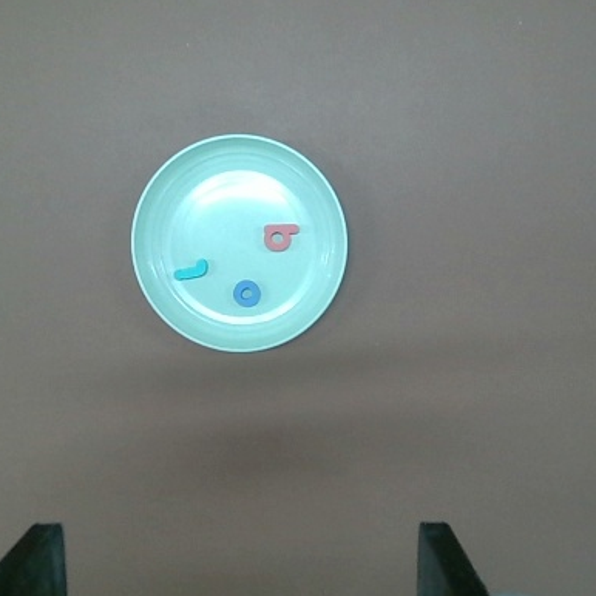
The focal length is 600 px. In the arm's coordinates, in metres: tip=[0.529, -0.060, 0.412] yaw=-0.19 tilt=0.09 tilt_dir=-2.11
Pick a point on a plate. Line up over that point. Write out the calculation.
Plate: pixel (240, 233)
Where the gripper would land: (284, 298)
Gap right in the image ≈ -0.041 m
Gap up in the image ≈ 0.061 m
Image right, in the arm's axes = (cos(yaw), sin(yaw)) = (cos(-0.19), sin(-0.19)) = (0.982, -0.189)
Image up, in the arm's axes = (-sin(yaw), cos(yaw)) = (0.189, 0.982)
Move = gap right · image right + gap up · image up = -0.041 · (0.982, -0.189) + 0.061 · (0.189, 0.982) = (-0.029, 0.068) m
New position = tip + move = (0.529, -0.060) + (-0.029, 0.068) = (0.500, 0.008) m
Distance to move = √((-0.029)² + 0.068²) = 0.074 m
Lined up before moving (within 0.02 m)? 0.074 ≥ 0.02, so no
